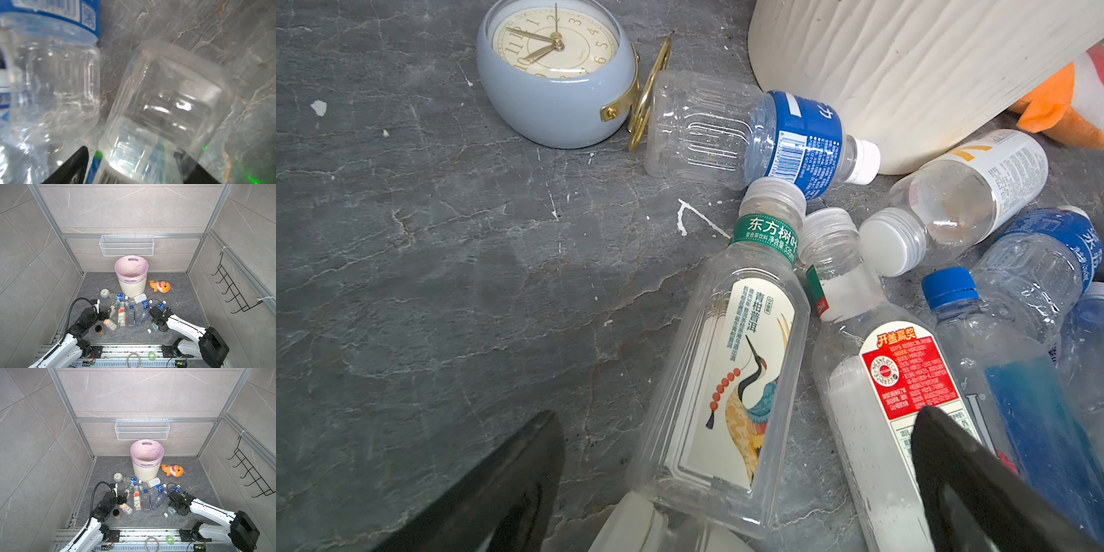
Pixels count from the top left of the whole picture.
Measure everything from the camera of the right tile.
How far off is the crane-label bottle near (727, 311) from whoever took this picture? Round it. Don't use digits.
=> seventeen centimetres
